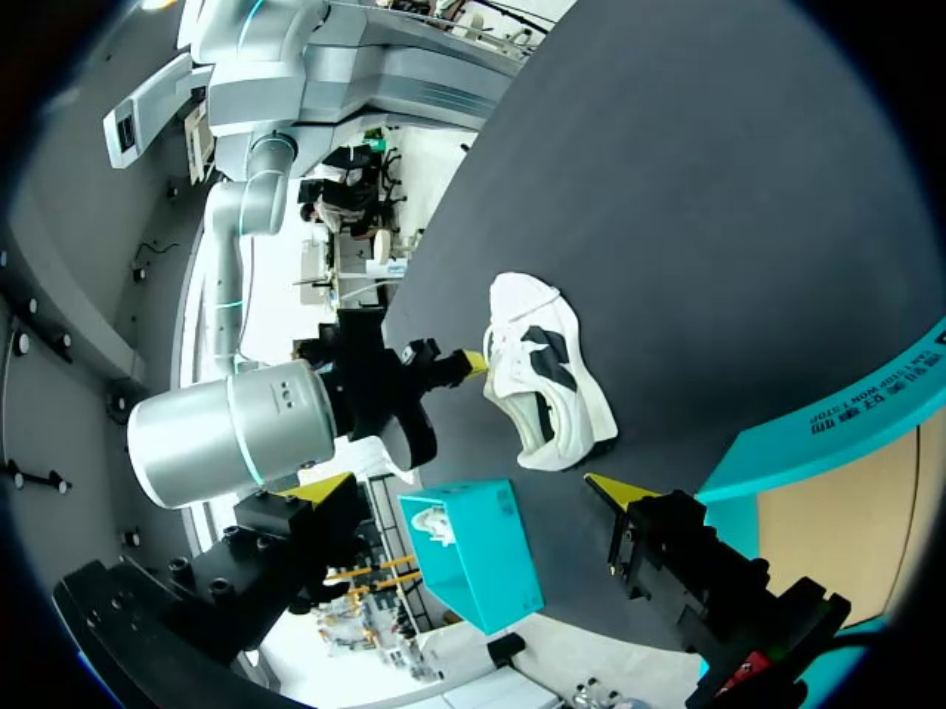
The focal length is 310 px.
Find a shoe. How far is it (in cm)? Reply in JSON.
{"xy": [540, 383], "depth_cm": 34.7}
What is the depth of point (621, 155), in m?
0.28
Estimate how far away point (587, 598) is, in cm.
38.5
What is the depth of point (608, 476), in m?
0.36
